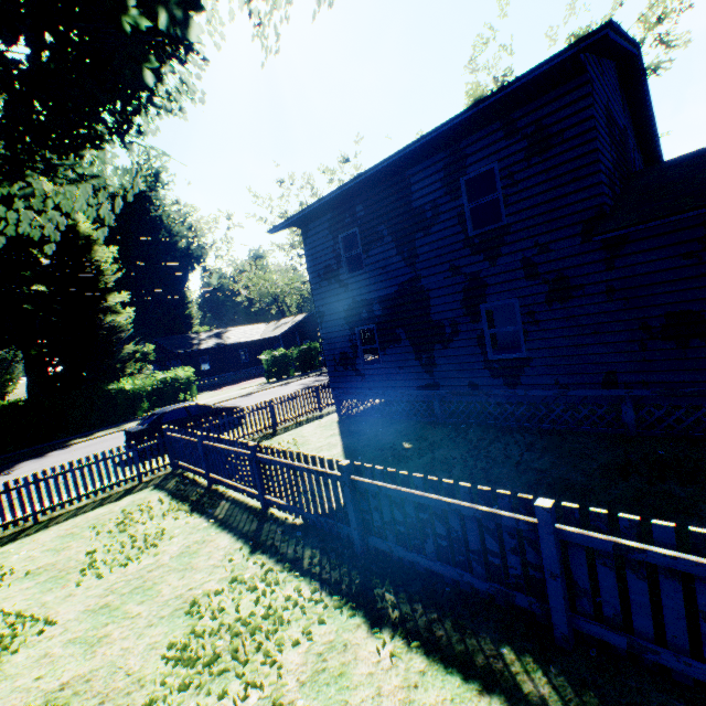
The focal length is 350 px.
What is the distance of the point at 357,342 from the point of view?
13531 mm

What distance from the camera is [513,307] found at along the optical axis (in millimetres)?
18984

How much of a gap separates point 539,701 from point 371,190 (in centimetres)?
1229

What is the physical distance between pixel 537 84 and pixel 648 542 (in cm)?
885

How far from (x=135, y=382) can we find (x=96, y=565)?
22.1 m

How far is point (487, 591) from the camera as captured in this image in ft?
13.5

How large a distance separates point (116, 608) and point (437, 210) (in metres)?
11.3

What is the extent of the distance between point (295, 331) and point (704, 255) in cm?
3971

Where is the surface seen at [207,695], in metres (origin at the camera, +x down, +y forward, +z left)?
(3.62, 3.73, 1.53)

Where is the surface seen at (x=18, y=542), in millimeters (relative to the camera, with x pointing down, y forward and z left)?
(4488, 8375, 7943)

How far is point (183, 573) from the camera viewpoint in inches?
235

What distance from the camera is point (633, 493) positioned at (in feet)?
19.3

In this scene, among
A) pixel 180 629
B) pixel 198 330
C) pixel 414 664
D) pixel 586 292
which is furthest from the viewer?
pixel 198 330

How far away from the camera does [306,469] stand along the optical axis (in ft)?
20.7

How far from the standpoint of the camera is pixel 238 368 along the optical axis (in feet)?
143

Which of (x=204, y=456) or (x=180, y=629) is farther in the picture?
(x=204, y=456)

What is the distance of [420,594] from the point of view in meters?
4.55

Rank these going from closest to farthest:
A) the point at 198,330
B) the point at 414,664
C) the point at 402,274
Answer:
1. the point at 414,664
2. the point at 402,274
3. the point at 198,330

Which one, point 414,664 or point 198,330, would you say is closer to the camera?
point 414,664

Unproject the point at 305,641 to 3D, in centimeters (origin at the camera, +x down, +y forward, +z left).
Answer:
(342, 418, 57)

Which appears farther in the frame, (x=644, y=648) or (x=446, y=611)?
(x=446, y=611)

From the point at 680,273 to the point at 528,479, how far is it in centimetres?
510

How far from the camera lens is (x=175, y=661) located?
4.22 metres
